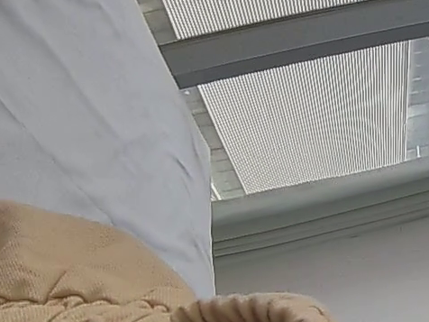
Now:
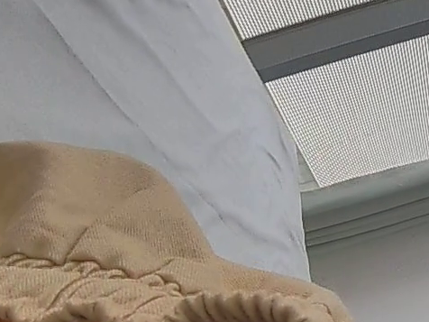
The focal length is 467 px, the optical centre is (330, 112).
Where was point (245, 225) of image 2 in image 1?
[143, 234]
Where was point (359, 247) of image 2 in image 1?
[268, 260]
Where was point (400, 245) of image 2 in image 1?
[313, 259]
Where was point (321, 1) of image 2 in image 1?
[244, 10]
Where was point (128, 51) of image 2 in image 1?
[24, 51]
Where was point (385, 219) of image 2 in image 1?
[299, 232]
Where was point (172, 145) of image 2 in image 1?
[65, 149]
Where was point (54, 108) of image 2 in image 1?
out of view
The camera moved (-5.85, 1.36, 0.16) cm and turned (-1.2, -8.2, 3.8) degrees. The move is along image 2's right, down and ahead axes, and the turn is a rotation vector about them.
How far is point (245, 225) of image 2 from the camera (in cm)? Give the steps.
Match in image 1: (143, 234)
Lens distortion: too large to triangulate
Estimated depth ≈ 95.0 cm
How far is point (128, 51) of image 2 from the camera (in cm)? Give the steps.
Match in image 1: (24, 51)
Lens distortion: too large to triangulate
Estimated depth ≈ 64.1 cm
